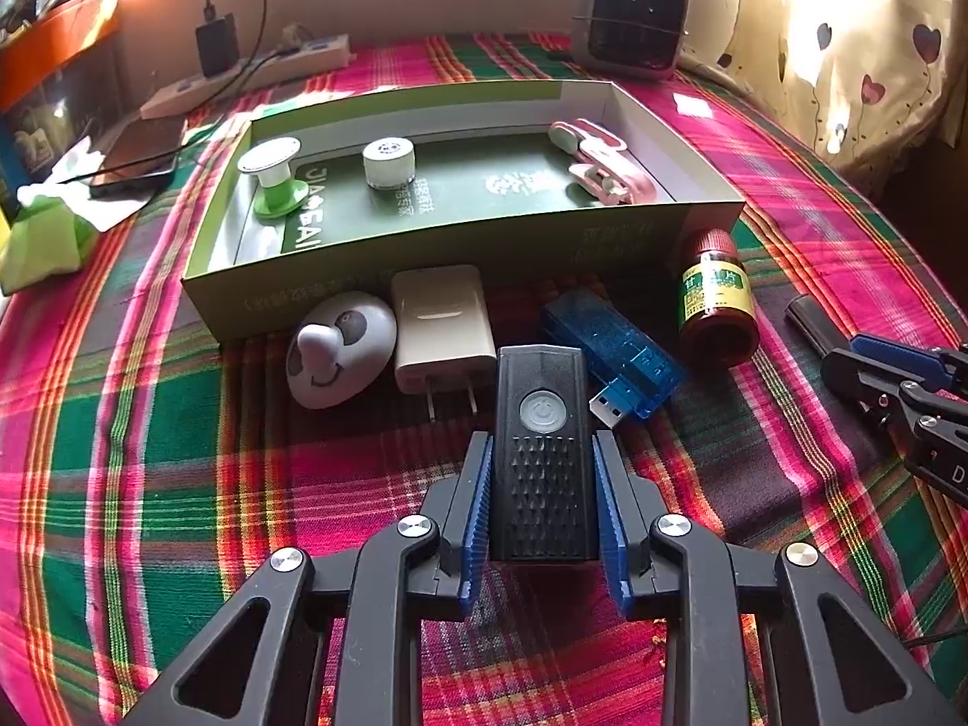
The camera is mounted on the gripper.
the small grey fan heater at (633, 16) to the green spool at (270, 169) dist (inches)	14
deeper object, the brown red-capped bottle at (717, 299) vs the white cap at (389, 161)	white cap
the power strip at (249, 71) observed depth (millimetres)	305
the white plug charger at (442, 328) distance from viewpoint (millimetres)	134
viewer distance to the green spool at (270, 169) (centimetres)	16
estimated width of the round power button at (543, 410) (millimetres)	13
